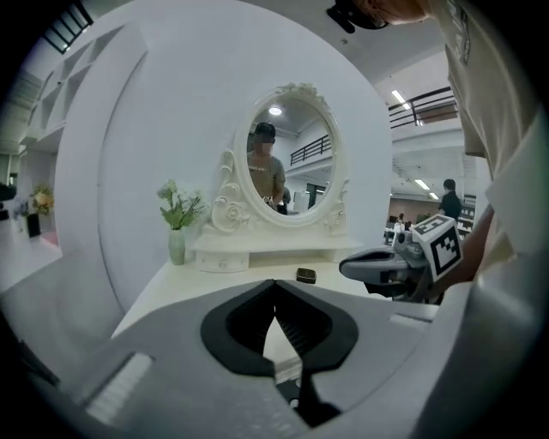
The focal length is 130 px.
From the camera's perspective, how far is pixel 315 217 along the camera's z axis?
0.605 m

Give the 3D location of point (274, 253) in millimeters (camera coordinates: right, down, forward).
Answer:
(0, 153, 558)

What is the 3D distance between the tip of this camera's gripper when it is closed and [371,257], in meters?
0.186

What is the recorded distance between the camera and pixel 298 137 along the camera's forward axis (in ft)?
1.866

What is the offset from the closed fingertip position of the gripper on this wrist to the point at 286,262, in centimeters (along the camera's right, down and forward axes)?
(3.9, 13.3, 41.7)

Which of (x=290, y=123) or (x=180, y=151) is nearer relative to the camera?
(x=180, y=151)

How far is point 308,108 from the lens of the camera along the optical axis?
0.543m

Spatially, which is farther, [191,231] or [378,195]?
[378,195]

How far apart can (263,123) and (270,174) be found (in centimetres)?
23.3

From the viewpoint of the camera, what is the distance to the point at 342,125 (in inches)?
23.44

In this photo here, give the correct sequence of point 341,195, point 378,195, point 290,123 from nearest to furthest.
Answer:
point 290,123 < point 341,195 < point 378,195

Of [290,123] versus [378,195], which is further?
[378,195]

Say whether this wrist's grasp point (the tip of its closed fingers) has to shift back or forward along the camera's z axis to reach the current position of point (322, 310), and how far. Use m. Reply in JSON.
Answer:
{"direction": "back", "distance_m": 0.056}

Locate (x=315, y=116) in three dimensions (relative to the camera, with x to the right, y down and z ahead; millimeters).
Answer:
(215, -548, 567)

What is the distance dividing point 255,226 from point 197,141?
437mm

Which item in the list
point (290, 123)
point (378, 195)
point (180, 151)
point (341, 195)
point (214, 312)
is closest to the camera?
point (214, 312)

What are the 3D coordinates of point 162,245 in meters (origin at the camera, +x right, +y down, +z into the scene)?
(-0.499, 0.120, 0.463)

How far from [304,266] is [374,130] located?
1.060 metres

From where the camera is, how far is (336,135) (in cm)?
57.5

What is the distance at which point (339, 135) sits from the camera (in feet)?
1.863

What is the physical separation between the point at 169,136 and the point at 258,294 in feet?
2.226

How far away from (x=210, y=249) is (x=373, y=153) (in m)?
1.105

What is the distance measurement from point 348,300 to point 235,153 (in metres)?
0.523

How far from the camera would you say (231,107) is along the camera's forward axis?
45.1cm

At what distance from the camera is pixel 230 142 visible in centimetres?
48.2

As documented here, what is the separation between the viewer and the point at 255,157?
1.685 ft

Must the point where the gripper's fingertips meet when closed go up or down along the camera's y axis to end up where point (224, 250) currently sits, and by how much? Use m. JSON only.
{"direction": "down", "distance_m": 0.047}
